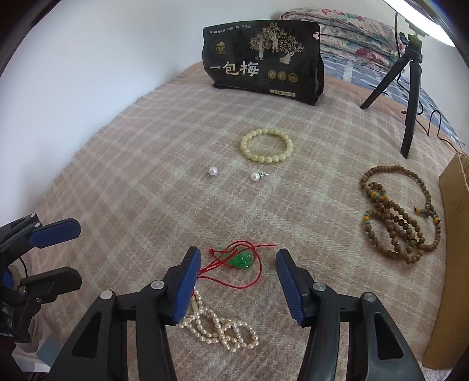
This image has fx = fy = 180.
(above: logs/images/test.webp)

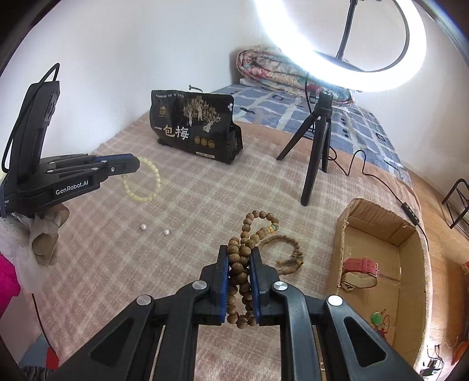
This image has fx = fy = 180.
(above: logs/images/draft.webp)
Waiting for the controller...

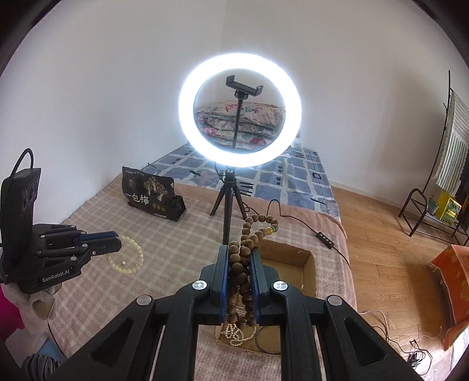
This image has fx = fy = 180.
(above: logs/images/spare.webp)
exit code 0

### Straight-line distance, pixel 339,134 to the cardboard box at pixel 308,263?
1460 mm.

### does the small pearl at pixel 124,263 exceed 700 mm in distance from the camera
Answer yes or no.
No.

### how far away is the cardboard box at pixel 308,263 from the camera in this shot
401 mm.

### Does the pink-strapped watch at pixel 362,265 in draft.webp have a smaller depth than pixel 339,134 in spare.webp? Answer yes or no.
Yes.

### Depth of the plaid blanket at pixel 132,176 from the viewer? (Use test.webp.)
202 mm.

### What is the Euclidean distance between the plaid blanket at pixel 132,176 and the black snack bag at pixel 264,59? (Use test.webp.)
280 mm.

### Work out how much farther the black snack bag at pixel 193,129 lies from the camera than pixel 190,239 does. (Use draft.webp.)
102 mm.

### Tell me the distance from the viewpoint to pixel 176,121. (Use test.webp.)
259 mm.

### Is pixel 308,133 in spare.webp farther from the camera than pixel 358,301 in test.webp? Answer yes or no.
Yes.

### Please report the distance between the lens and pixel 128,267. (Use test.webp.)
139 mm.

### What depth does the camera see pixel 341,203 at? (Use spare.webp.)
1385 mm.

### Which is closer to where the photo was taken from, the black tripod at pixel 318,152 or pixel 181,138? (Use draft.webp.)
The black tripod at pixel 318,152.

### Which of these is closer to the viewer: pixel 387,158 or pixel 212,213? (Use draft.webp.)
Pixel 212,213.

